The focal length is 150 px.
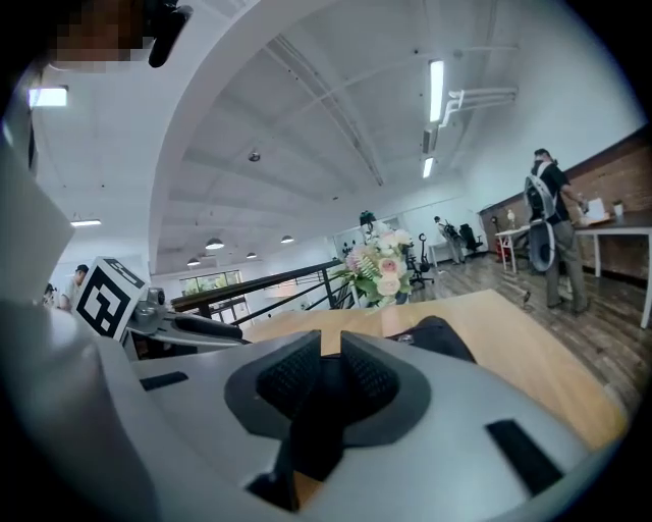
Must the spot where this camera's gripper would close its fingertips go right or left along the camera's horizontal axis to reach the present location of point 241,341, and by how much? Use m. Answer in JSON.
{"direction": "left", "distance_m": 0.098}

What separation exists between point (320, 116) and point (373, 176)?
2.89m

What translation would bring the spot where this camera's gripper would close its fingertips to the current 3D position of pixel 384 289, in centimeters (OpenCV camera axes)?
(11.0, 0.3, 16.0)

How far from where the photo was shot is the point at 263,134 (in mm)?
2365

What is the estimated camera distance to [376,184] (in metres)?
5.46

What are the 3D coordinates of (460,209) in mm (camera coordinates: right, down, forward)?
(4435, -1617, 4050)

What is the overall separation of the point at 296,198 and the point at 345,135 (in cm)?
308.0

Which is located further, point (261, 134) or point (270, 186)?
point (270, 186)

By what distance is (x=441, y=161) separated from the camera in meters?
3.52

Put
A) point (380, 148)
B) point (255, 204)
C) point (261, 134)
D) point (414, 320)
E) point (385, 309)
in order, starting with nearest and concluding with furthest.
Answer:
point (385, 309) → point (414, 320) → point (261, 134) → point (380, 148) → point (255, 204)

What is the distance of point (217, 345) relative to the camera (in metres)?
0.13

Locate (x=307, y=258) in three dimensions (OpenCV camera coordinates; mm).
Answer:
(-874, 15, 6523)

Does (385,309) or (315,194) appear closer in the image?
(385,309)

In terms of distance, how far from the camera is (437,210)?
4504 mm

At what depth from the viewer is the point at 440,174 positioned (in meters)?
4.29

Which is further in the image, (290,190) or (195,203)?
(290,190)

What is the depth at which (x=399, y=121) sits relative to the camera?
2391mm

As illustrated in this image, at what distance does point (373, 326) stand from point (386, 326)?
0.520 ft

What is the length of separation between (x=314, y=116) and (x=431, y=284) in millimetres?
4057

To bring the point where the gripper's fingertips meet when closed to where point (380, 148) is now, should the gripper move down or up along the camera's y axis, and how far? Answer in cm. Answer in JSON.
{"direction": "up", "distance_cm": 285.3}

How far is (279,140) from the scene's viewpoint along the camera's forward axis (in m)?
2.64

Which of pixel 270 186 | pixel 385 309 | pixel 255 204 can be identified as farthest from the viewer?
pixel 255 204

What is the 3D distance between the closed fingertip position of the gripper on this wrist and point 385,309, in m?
0.33

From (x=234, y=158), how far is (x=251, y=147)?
49.0cm

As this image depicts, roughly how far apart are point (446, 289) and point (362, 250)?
10.112 feet

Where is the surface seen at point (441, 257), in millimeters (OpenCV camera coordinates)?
(3774, -22, 4423)

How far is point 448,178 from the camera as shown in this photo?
4140 millimetres
